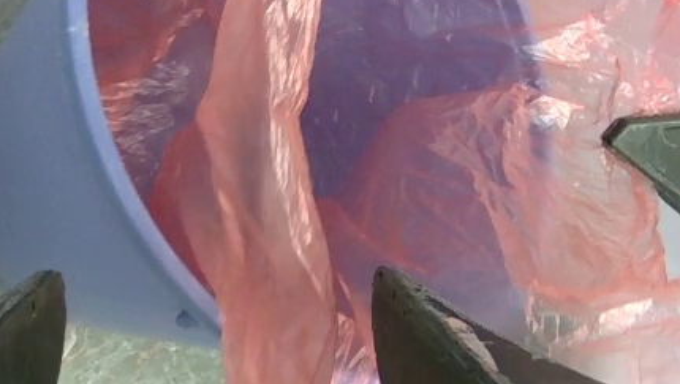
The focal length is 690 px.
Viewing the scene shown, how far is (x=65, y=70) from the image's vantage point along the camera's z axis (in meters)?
0.188

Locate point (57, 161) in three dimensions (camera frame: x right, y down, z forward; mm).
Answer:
(-93, -10, 213)

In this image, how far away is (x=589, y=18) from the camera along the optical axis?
1.068 feet

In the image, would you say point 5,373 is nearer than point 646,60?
Yes

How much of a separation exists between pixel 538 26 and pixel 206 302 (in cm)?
21.3

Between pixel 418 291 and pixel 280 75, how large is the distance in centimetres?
6.3

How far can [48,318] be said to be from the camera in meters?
0.126

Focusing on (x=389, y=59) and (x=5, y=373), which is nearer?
(x=5, y=373)

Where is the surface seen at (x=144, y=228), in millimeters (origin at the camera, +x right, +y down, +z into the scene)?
(-56, 10, 189)

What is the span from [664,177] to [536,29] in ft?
0.285

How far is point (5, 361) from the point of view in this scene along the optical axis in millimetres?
98

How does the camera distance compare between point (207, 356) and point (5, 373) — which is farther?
point (207, 356)

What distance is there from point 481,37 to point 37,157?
0.214 meters

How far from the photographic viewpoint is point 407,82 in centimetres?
36.2

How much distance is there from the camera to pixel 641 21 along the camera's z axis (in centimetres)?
31.7

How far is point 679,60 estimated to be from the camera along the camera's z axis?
1.063 ft

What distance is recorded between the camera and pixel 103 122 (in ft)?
0.609

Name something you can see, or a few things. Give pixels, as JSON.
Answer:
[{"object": "bag", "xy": [287, 226]}, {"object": "bin", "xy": [24, 171]}]
